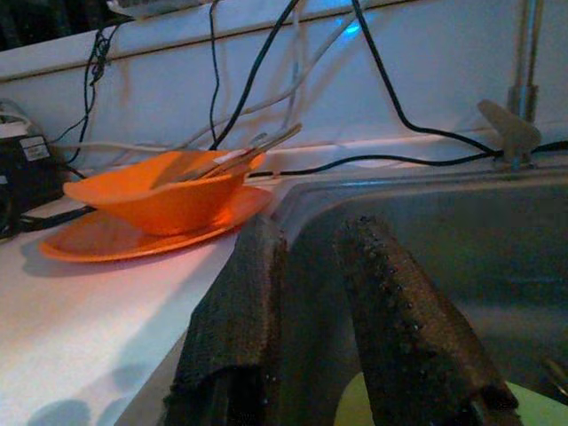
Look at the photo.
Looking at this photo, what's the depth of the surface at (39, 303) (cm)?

27 cm

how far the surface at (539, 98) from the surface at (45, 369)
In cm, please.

52 cm

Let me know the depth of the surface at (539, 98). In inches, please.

16 in

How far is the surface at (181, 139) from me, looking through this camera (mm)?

528 mm

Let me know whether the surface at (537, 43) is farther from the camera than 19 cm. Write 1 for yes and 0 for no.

1

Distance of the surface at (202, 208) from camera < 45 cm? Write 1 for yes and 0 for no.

1

